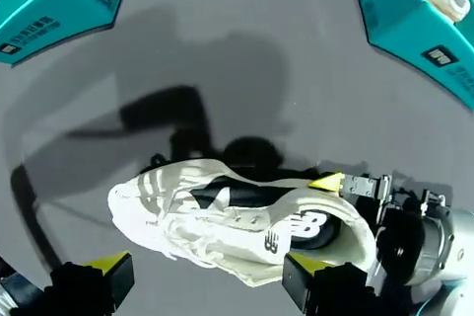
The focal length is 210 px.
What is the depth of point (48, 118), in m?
0.275
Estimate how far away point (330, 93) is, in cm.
22.2
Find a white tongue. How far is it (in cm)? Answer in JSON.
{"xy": [267, 246], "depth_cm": 17.1}
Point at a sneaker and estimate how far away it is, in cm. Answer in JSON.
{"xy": [192, 210], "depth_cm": 19.0}
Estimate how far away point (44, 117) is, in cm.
27.6
